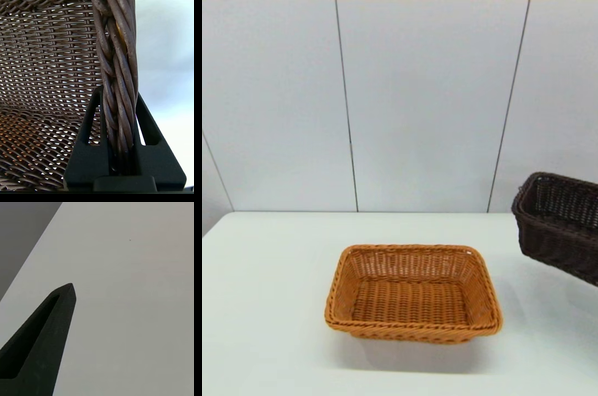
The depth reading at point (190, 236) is 496 mm.
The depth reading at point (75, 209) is 632 mm.
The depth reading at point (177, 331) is 341 mm.
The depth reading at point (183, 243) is 482 mm.
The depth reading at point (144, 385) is 296 mm.
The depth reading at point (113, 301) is 401 mm.
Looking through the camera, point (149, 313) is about 372 mm away.
